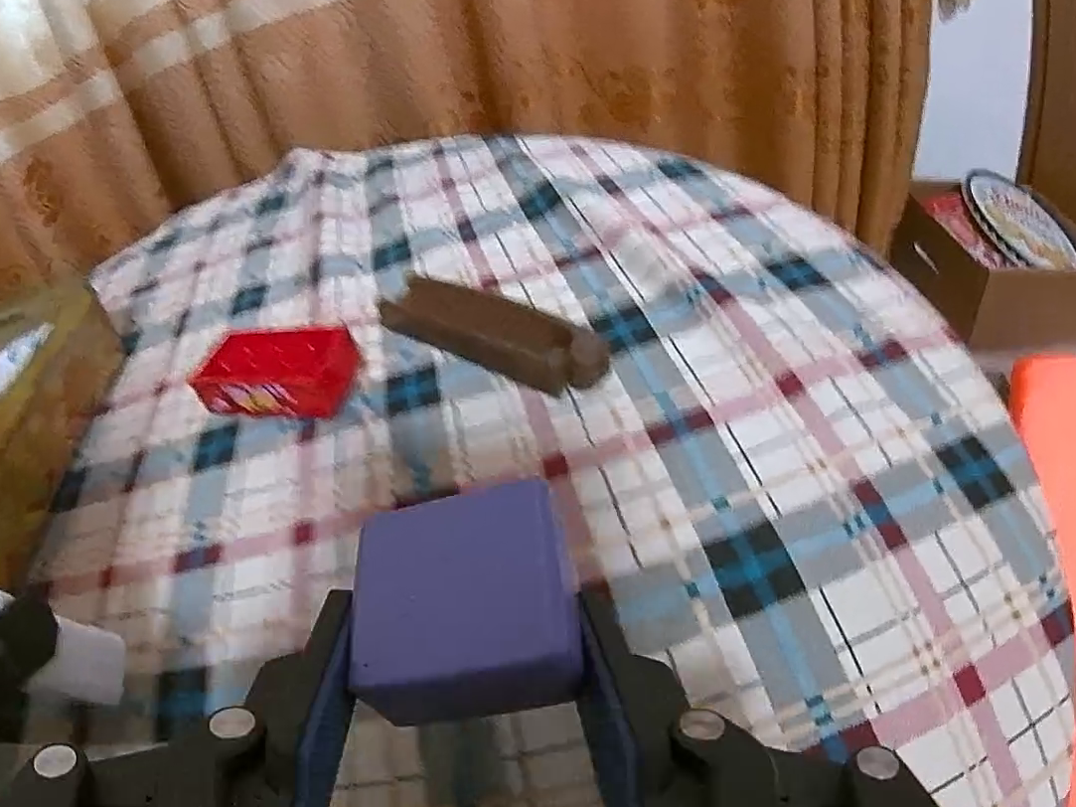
**Question:** Which of the brown bar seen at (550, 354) or the purple block seen at (467, 623) could a straight wire from the camera reach using the shorter length?
**Answer:** The purple block

**Question:** To slide the cardboard box seen at (931, 250) away from the centre of the photo, which side of it should you push on, right or left?
**Answer:** Left

**Question:** A robot ignoring depth compares the image sizes of the purple block seen at (467, 623) and the brown bar. Would it overestimate or underestimate the true size of the purple block seen at (467, 623) relative to the brown bar?
**Answer:** Overestimate

